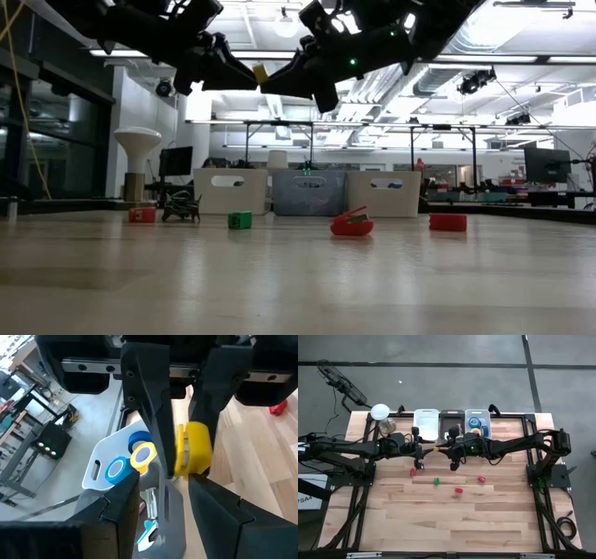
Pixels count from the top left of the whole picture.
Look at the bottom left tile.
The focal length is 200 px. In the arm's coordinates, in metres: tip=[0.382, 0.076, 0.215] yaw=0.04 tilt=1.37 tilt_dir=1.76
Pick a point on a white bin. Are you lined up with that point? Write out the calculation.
White bin: at (94, 466)
Going straight down, the gripper lands at: (169, 484)
Gap right in the image ≈ -0.248 m
Gap up in the image ≈ 0.286 m
Image right, in the arm's axes = (cos(yaw), sin(yaw)) = (cos(0.04), sin(0.04)) = (0.999, 0.040)
Image up, in the arm's axes = (-sin(yaw), cos(yaw)) = (-0.040, 0.999)
Move = gap right × image right + gap up × image up = -0.248 × (0.999, 0.040) + 0.286 × (-0.040, 0.999) = (-0.259, 0.276) m
Goal = tip + move = (0.382, 0.076) + (-0.259, 0.276) = (0.123, 0.352) m
Length of the move = √((-0.259)² + 0.276²) = 0.378 m
Lined up (within 0.02 m)? 0.378 ≥ 0.02, so no
